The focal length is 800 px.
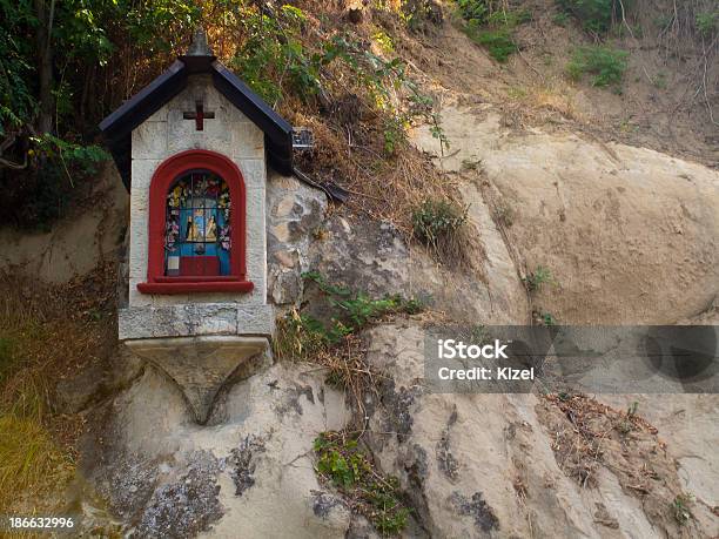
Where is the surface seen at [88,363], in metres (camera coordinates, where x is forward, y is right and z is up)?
(8.73, -2.95, -1.02)

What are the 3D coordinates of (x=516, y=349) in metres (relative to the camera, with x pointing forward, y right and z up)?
(9.80, 1.92, -0.98)

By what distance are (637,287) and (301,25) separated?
6017 mm

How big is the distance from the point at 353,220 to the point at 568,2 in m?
9.49

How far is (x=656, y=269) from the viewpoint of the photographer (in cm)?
1060

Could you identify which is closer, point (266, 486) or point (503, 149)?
point (266, 486)

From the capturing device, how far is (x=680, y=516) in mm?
7887

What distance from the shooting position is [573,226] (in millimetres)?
10852

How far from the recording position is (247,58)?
10.1 metres

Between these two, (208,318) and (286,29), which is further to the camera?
(286,29)

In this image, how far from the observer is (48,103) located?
9758 millimetres

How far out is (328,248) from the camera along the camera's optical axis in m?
9.02

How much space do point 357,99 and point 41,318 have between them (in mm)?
4921

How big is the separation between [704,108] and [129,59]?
9764 millimetres

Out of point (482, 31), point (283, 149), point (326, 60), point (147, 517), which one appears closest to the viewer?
point (147, 517)

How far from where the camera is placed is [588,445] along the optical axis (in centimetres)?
829

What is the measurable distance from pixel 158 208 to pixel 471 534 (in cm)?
416

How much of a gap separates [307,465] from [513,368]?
9.95ft

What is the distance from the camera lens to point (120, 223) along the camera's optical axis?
10.1 m

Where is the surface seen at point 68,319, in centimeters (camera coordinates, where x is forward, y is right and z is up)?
(922, -334, -58)

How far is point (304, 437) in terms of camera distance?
755 cm

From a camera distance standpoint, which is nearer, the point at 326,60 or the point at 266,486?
the point at 266,486

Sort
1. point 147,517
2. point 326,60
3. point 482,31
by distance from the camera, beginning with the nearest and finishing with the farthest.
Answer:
1. point 147,517
2. point 326,60
3. point 482,31
